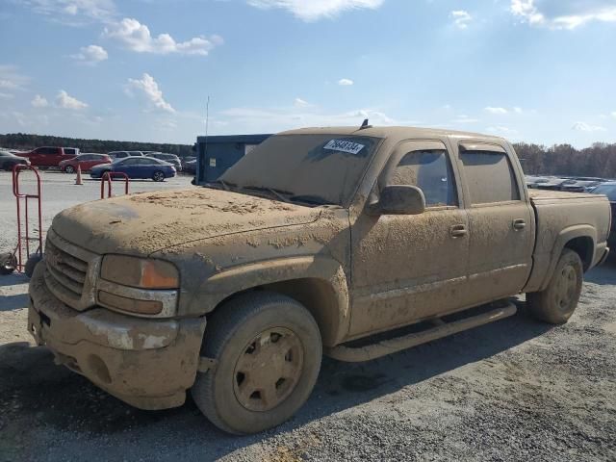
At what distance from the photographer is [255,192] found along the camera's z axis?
165 inches

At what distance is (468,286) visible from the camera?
14.3 ft

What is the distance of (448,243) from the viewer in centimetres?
409

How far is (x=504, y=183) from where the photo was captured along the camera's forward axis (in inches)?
193

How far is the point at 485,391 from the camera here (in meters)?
4.07

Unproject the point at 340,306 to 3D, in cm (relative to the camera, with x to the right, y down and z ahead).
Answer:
(21, 49, 344)

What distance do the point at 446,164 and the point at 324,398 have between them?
209 centimetres

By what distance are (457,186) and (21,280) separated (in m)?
4.95

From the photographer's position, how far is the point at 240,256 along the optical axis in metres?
2.98

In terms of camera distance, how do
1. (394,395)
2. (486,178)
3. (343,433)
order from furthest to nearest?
(486,178), (394,395), (343,433)

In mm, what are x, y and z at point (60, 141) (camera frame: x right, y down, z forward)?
(-25937, -9418, 55500)

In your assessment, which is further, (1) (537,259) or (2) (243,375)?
(1) (537,259)

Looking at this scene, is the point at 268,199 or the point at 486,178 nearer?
the point at 268,199

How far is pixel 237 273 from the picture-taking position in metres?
2.94

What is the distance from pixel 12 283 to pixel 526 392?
5.41 metres

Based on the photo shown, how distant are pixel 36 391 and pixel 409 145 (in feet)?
10.5

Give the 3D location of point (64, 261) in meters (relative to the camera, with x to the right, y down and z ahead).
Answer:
(-1.48, 0.18, 3.22)

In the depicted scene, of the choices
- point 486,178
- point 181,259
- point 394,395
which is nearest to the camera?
point 181,259

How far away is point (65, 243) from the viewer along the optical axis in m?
3.25

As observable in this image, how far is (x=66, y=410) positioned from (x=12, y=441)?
400 mm

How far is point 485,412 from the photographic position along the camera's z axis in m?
3.72

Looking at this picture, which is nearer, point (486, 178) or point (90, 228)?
point (90, 228)

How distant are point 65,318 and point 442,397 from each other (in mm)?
2645
